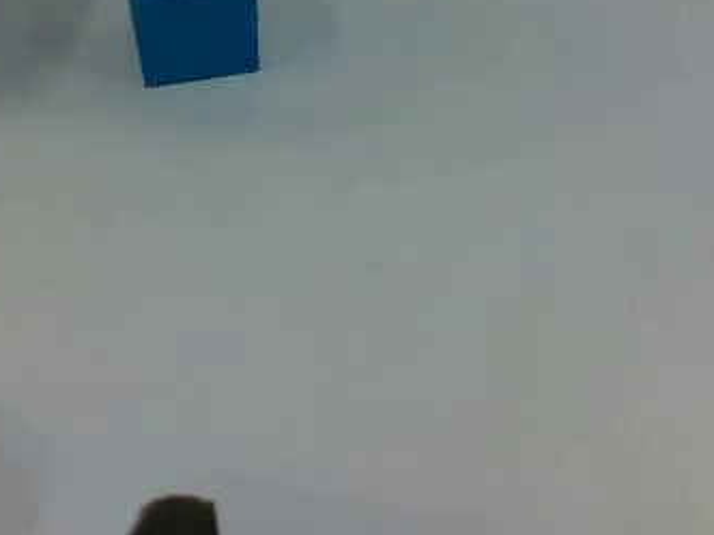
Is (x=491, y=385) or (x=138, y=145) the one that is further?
(x=138, y=145)

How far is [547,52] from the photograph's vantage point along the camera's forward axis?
0.562 m

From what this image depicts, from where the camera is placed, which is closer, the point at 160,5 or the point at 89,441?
the point at 89,441

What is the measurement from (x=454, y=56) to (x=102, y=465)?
238 mm

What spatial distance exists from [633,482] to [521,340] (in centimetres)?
6.3

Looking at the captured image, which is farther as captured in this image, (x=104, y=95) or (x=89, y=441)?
(x=104, y=95)

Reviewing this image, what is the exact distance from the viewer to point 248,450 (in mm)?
436

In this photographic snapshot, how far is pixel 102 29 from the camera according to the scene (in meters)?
0.563

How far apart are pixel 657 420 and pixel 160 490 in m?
0.167

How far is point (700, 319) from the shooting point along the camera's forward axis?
47.7 centimetres

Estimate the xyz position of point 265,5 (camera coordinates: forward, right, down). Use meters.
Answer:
(0.576, -0.040, -0.117)

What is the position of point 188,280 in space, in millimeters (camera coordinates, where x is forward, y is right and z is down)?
(479, -62, 5)

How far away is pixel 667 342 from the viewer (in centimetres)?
47.0

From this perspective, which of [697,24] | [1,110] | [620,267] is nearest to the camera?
[620,267]

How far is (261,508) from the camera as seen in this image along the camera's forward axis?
0.423 m

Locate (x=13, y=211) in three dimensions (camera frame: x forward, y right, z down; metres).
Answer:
(0.497, -0.132, -0.021)

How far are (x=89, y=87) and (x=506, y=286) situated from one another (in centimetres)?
19.4

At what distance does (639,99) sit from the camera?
1.791 ft

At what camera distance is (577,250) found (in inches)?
19.47

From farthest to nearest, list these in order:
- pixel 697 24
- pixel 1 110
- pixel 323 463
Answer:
pixel 697 24 → pixel 1 110 → pixel 323 463

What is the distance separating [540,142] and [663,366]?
0.364 ft

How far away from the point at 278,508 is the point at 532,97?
215mm

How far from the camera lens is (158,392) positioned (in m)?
0.449
